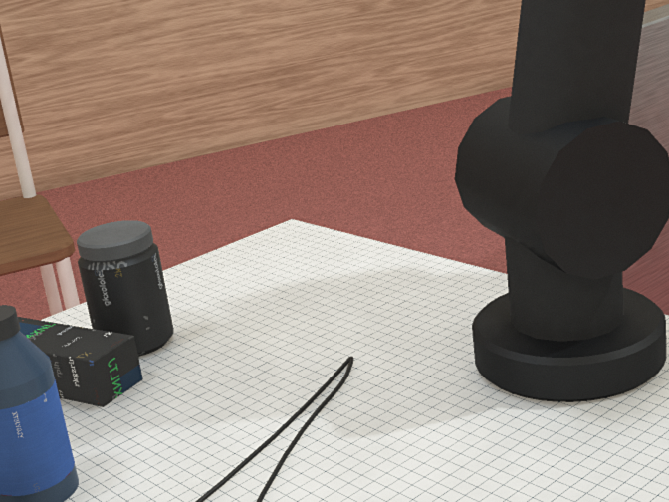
### Compared to the bottle seen at <16, 412>, how much farther from the lens is the jar seen at <125, 283>? Give it in cm. Answer in a sentence.
Relative to the bottle seen at <16, 412>, the jar seen at <125, 283> is further back by 21 centimeters.

### Compare the depth of the spot at <495, 261> and the spot at <141, 309>. Which is farther? Answer in a sentence.
Comparing how far the spot at <495, 261> and the spot at <141, 309> are from the camera, the farther is the spot at <495, 261>.

### Which is closer to the camera if you compare the spot at <657, 405> and the spot at <69, 348>? Answer in a sentence.
When the spot at <657, 405> and the spot at <69, 348> are compared by distance to the camera, the closer is the spot at <657, 405>.

### Is the spot at <488, 317> nearer than 50 centimeters to the camera or not? Answer yes or no.
No.

### Between the bottle seen at <16, 412> and the jar seen at <125, 283>, what's the distance? Give it in cm. Answer in a sentence.
As the crow flies, the bottle seen at <16, 412> to the jar seen at <125, 283> is 22 centimeters.

